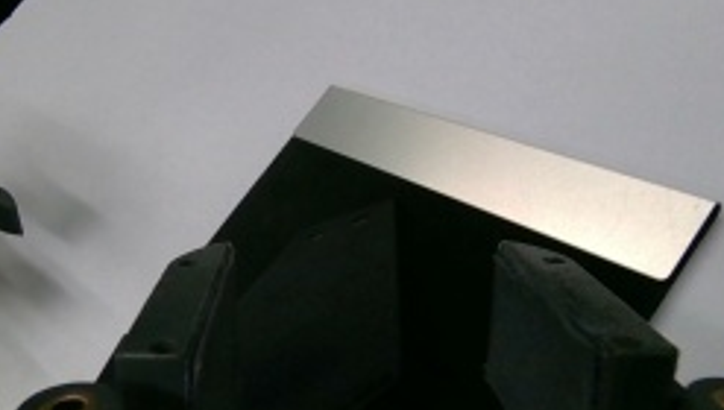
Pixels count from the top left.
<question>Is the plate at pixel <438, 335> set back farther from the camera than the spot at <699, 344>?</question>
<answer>yep</answer>
